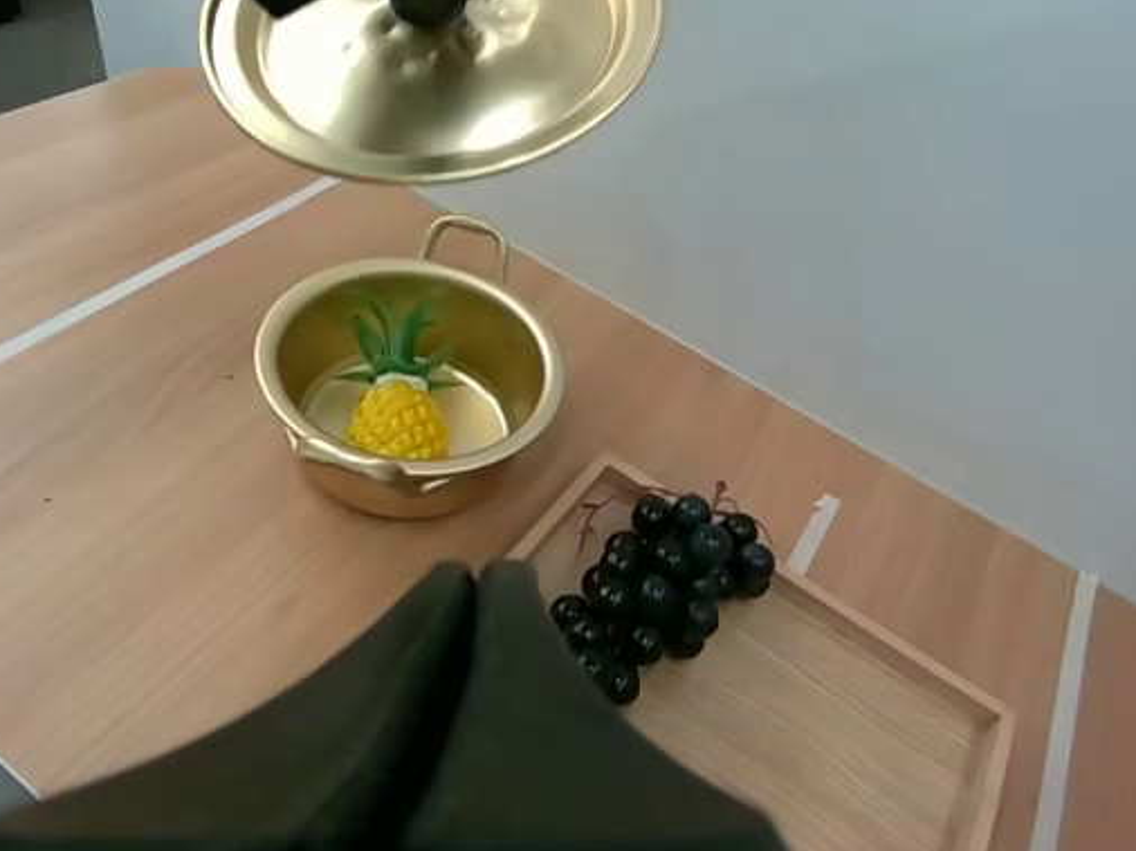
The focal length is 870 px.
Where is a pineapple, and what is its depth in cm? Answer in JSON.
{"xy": [398, 421], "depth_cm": 46.3}
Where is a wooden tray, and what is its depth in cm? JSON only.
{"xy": [807, 712], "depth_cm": 43.9}
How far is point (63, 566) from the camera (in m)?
0.421
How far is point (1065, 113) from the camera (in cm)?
42.5
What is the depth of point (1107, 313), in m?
0.465
